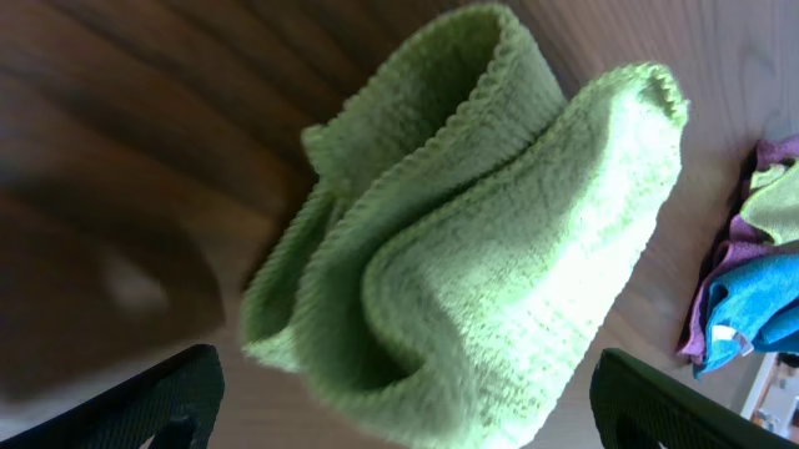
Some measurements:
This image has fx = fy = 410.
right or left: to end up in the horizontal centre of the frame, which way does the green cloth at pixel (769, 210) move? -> Left.
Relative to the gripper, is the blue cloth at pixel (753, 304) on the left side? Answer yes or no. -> No.
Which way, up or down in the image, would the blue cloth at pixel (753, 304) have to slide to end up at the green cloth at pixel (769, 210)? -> Up.
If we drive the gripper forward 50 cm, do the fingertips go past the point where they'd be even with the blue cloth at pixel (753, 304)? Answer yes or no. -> Yes.
